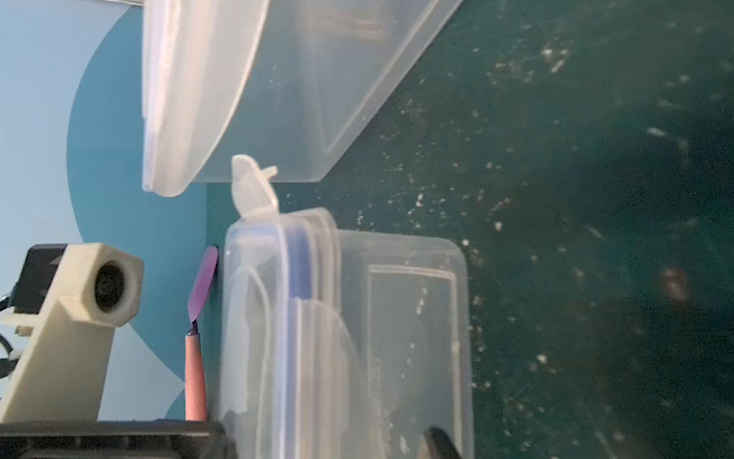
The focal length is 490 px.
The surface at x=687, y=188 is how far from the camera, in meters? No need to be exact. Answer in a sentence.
The estimated depth of the surface at x=687, y=188 from the camera is 0.09 meters.
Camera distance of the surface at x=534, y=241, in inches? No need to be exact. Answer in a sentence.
The z-distance from the camera to the surface at x=534, y=241 is 5 inches.
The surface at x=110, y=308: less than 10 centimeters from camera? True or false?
False.
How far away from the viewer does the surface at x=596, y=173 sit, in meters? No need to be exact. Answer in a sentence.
The surface at x=596, y=173 lies at roughly 0.10 meters from the camera.
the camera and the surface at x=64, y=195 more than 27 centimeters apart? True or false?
True.
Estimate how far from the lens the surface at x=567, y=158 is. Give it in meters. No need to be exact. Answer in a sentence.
In this image, the depth of the surface at x=567, y=158 is roughly 0.11 meters.
